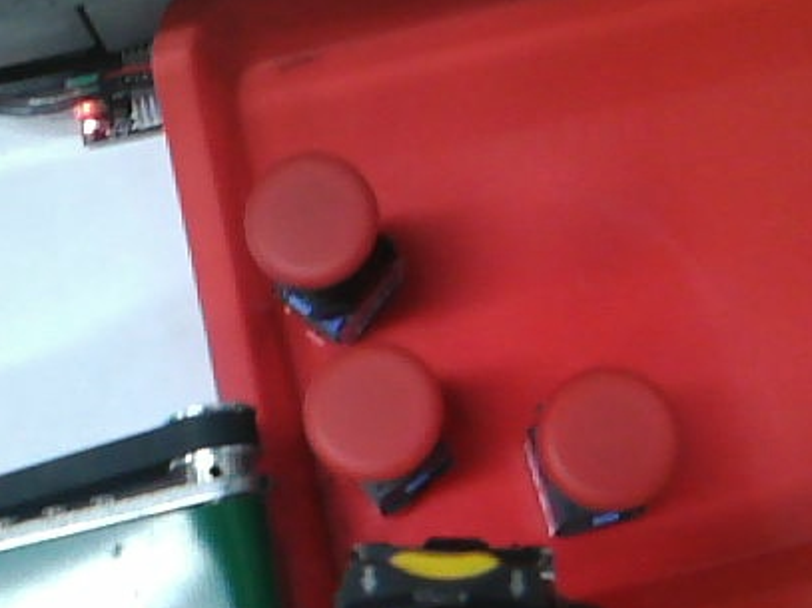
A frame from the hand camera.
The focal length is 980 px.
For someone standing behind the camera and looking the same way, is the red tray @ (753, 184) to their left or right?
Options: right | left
right

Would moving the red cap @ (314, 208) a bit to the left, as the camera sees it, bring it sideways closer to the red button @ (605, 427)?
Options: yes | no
no

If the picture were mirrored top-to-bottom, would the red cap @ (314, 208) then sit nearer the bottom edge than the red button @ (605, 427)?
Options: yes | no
yes

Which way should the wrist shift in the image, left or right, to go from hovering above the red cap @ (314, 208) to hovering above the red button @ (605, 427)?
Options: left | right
right

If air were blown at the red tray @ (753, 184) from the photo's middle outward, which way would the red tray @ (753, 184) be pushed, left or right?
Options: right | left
right

